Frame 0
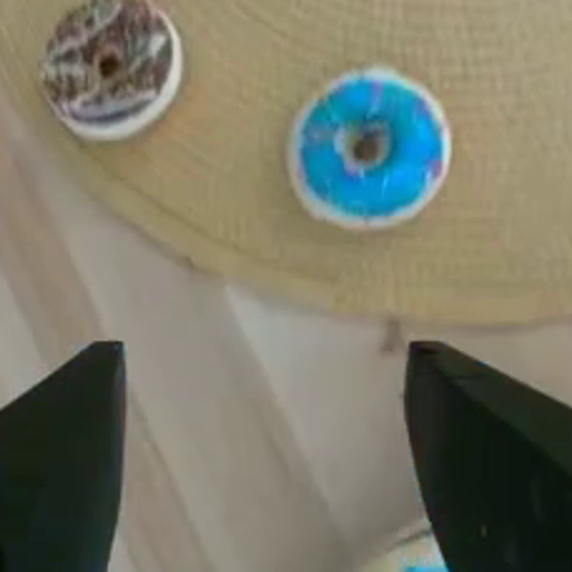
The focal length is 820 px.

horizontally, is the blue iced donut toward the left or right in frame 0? right
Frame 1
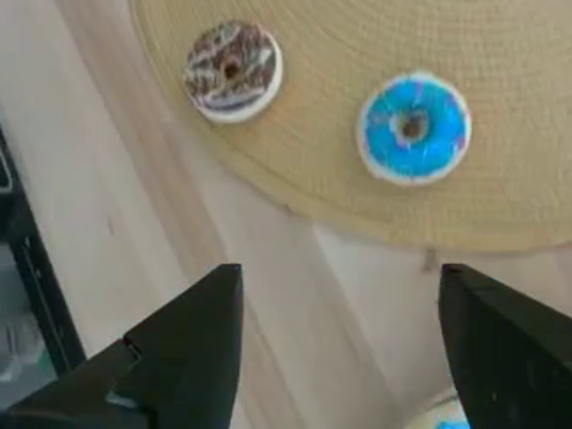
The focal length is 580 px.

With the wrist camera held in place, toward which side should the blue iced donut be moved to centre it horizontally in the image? left
